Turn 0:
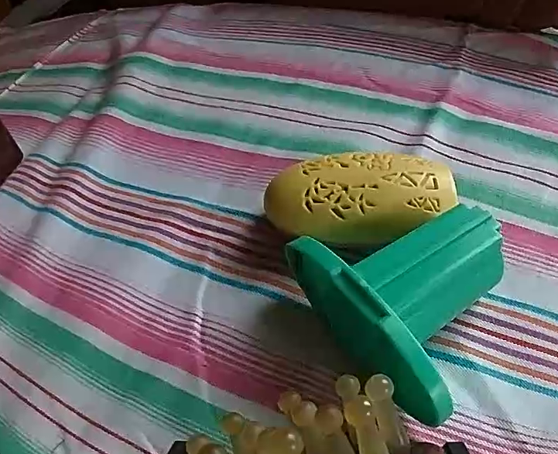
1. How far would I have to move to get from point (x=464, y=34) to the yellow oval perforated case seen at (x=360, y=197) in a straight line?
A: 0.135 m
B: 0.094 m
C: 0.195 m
C
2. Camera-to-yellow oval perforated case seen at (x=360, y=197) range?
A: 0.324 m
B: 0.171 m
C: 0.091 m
B
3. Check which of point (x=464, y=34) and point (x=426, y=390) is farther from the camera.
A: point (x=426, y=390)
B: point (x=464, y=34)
B
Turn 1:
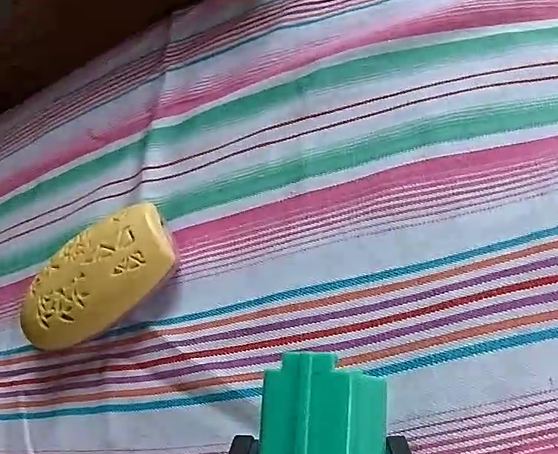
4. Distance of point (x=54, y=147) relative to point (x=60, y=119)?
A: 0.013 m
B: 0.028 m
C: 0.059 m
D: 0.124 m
B
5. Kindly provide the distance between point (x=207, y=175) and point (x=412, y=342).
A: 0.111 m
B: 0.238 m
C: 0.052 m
A
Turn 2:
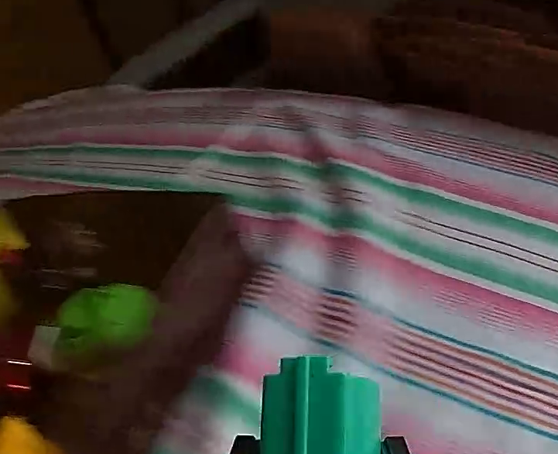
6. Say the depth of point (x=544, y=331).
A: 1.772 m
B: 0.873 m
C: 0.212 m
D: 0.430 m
C
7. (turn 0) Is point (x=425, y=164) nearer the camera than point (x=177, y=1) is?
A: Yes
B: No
A
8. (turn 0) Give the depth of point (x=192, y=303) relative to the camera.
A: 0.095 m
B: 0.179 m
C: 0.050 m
B
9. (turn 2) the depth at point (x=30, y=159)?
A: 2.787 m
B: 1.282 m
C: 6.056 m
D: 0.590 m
D
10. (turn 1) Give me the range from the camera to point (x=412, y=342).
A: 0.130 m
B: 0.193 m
A
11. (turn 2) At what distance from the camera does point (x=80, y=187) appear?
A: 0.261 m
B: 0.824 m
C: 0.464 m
C
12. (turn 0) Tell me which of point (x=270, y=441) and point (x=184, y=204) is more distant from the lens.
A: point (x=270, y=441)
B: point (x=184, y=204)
B
